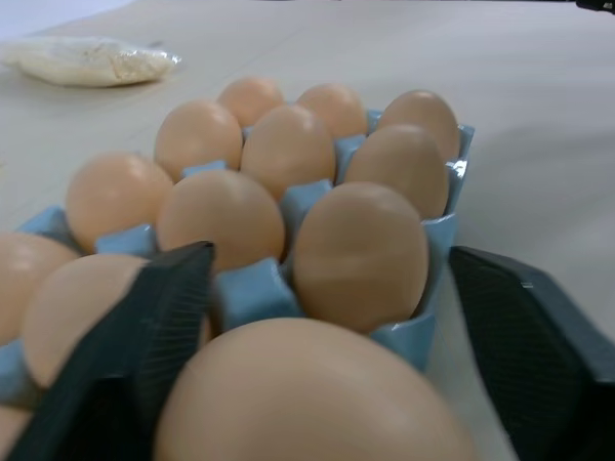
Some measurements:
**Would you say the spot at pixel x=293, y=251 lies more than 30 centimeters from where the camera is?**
no

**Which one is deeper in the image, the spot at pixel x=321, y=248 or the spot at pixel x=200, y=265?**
spot at pixel x=321, y=248

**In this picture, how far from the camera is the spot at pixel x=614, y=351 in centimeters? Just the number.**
6.1

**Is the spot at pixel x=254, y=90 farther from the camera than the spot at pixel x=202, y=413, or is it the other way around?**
spot at pixel x=254, y=90

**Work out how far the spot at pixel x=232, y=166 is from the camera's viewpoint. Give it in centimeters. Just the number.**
18.2

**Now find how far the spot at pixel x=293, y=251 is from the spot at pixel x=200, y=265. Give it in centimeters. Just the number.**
3.9

